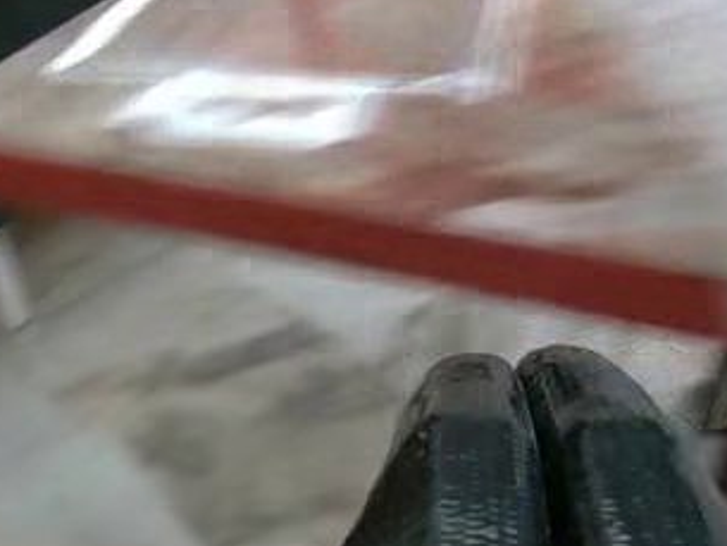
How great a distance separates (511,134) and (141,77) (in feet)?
0.340

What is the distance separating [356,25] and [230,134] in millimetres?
66

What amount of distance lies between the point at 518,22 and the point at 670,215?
0.333 feet

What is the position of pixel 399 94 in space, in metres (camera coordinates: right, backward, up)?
(0.009, -0.243, 0.044)

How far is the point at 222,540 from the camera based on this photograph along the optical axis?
1020mm

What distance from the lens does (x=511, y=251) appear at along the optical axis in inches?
7.54

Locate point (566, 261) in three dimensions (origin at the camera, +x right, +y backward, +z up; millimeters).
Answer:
(39, -186, 2)

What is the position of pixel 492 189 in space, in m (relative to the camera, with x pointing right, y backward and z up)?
(0.027, -0.205, 0.017)

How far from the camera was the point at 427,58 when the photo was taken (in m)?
0.258

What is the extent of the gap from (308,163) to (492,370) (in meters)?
0.139

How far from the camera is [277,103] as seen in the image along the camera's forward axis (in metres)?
0.245

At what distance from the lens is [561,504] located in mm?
67

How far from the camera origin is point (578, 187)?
0.201 meters

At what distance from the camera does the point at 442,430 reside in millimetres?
71

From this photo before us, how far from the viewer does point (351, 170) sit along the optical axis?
216 millimetres

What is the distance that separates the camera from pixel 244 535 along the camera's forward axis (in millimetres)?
1020

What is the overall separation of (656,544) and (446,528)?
0.013 meters
